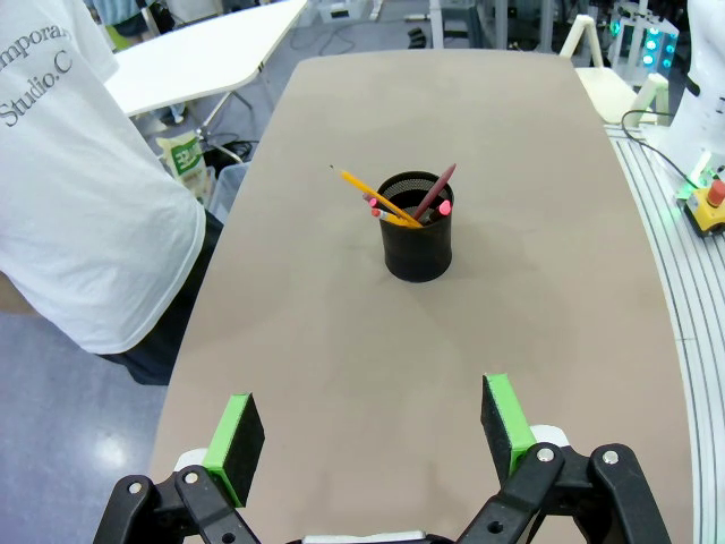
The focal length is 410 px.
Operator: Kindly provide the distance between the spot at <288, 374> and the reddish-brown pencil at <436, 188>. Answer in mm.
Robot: 255 millimeters
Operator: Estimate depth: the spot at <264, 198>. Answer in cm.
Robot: 60.0 centimeters
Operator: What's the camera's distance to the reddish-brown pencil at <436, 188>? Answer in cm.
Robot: 40.5 centimeters
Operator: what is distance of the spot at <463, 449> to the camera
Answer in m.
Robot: 0.371 meters
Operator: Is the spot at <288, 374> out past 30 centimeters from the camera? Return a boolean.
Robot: true
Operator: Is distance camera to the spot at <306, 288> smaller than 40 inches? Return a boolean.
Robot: true
